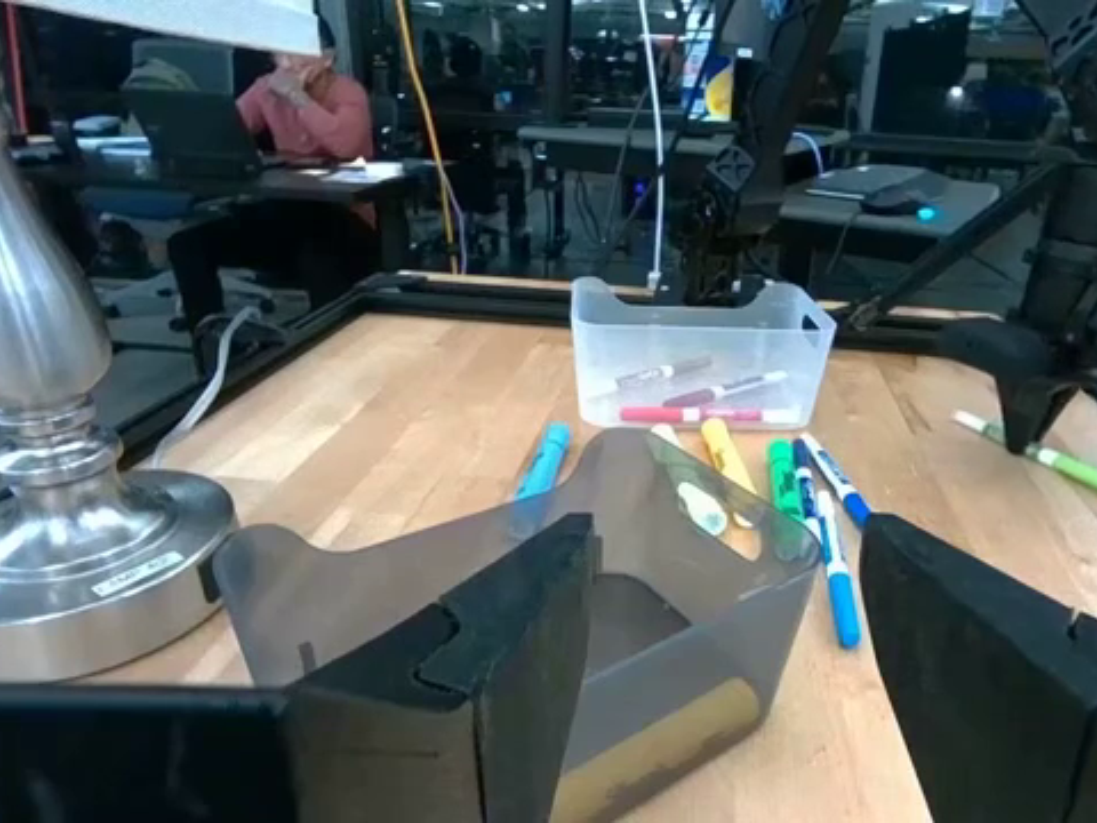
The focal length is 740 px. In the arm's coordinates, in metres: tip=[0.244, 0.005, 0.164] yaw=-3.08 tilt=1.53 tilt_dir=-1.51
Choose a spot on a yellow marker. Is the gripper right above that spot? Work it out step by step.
Yellow marker: pixel (721, 437)
Spot straight below the gripper: below the picture
Gap right in the picture ≈ 0.049 m
Gap up in the picture ≈ 0.380 m
Picture right, in the arm's axes = (cos(yaw), sin(yaw)) = (cos(-3.08), sin(-3.08)) = (-0.998, -0.062)
Picture up, in the arm's axes = (-sin(yaw), cos(yaw)) = (0.062, -0.998)
Move = gap right × picture right + gap up × picture up = 0.049 × (-0.998, -0.062) + 0.380 × (0.062, -0.998) = (-0.025, -0.382) m
Goal = tip + move = (0.244, 0.005) + (-0.025, -0.382) = (0.219, -0.377) m
Distance to move = √((-0.025)² + (-0.382)²) = 0.383 m
Lined up (within 0.02 m)? 0.383 ≥ 0.02, so no
